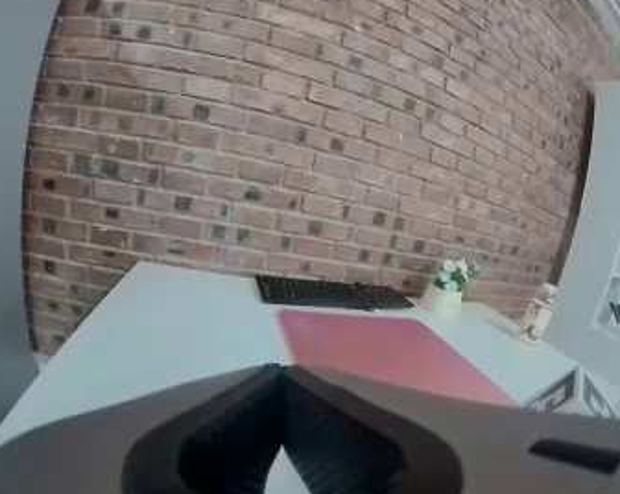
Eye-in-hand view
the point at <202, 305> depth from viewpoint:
54 centimeters
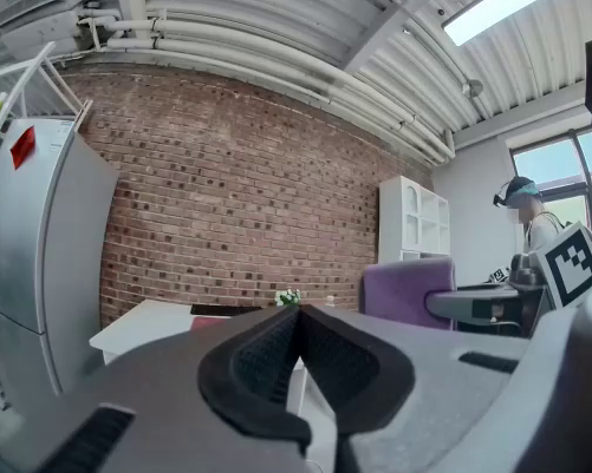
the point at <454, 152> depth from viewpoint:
179 centimeters
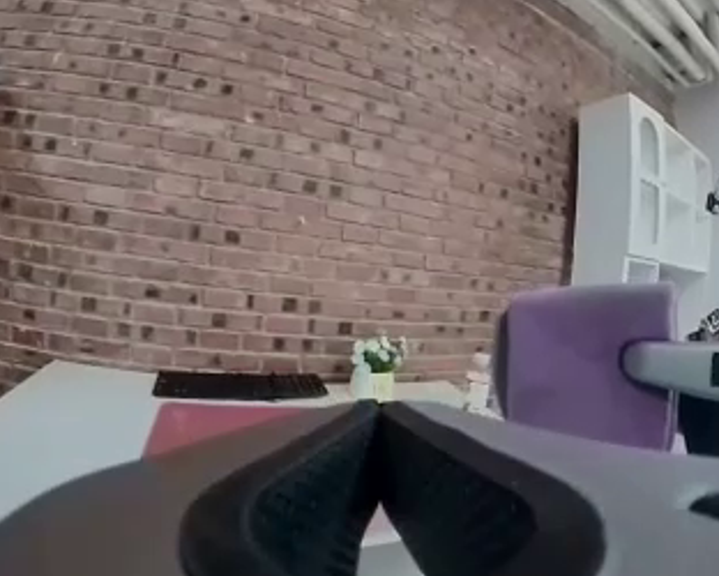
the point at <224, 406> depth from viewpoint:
80 centimeters
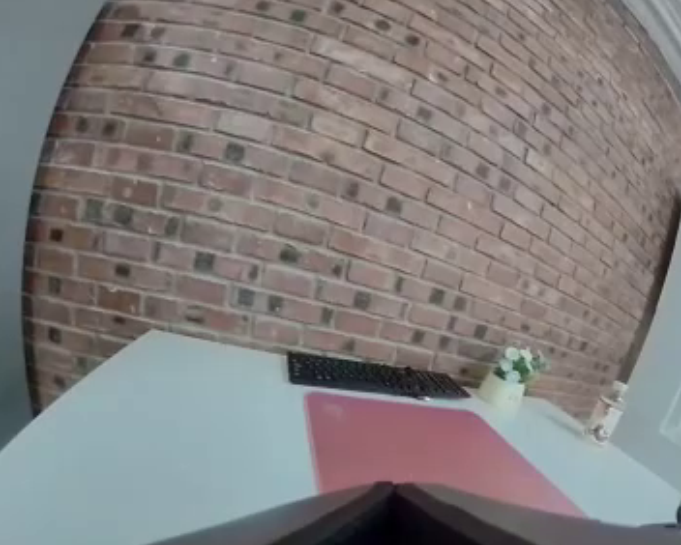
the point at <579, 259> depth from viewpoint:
82 centimeters
